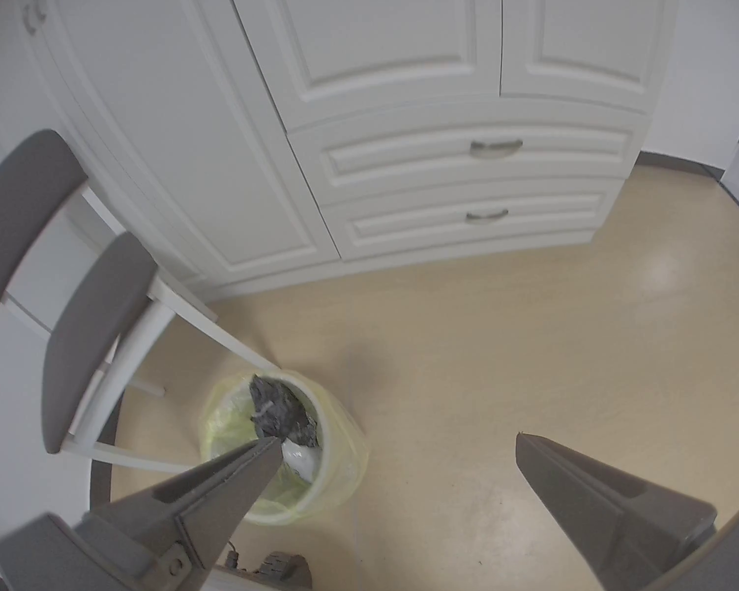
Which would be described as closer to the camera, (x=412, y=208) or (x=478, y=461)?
(x=478, y=461)

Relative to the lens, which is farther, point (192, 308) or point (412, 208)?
point (412, 208)

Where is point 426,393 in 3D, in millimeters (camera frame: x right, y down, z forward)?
(129, 222, 544)

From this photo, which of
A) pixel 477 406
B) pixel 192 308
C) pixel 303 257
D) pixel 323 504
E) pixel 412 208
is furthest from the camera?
pixel 303 257

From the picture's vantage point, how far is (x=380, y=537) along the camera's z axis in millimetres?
390

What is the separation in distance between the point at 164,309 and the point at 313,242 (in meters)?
0.397

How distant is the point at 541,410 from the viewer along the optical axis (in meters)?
0.453

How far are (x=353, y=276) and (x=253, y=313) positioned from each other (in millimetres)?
357

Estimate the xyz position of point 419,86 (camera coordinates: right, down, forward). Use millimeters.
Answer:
(78, -359, 363)

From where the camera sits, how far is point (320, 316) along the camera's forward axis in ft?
2.418

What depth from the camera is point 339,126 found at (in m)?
0.425

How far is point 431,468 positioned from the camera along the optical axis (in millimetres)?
450

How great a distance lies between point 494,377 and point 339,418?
367mm

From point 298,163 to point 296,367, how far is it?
49.4 cm

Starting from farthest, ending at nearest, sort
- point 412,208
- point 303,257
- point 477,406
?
point 303,257 → point 412,208 → point 477,406

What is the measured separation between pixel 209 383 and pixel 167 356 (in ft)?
0.953

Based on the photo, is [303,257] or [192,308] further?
[303,257]

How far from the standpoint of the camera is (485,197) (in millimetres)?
549

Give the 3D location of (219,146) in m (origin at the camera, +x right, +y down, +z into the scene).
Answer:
(-0.303, -0.298, 0.435)

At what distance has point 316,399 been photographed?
354 millimetres

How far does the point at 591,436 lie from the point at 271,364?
77.9cm

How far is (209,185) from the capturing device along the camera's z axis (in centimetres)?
50.4

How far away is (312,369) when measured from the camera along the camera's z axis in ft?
2.122
